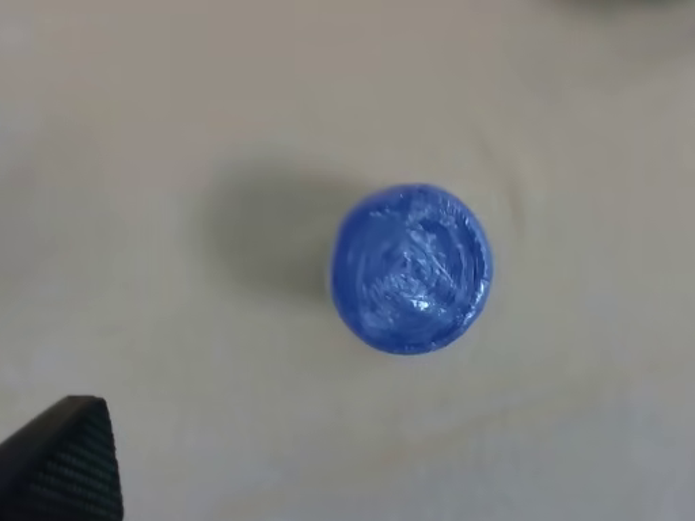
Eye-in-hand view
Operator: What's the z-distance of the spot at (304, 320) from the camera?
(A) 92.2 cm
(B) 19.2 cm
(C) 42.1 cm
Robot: (C)
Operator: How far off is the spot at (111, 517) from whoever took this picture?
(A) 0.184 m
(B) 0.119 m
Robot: (B)
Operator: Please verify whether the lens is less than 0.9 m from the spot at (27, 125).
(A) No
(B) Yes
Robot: (B)
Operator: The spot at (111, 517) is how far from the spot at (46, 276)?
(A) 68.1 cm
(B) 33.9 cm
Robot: (B)
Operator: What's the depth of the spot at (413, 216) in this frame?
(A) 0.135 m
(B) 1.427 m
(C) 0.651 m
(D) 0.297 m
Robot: (D)
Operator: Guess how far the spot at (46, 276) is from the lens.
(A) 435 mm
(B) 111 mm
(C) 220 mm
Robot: (A)
